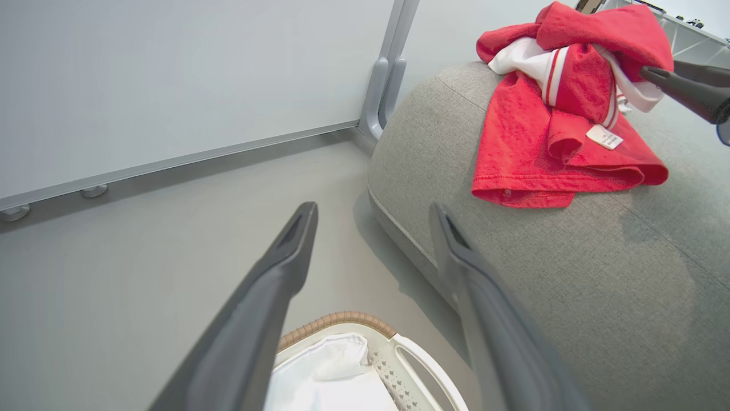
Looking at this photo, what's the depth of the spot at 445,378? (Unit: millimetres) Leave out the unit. 254
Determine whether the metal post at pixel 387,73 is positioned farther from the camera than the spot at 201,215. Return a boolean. True
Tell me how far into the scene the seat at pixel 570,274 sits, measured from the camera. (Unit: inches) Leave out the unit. 10.9
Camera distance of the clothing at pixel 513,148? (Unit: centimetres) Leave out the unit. 29.9
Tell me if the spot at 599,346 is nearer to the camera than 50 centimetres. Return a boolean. True
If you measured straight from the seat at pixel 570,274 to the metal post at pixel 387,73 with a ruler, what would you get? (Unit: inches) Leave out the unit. 22.8
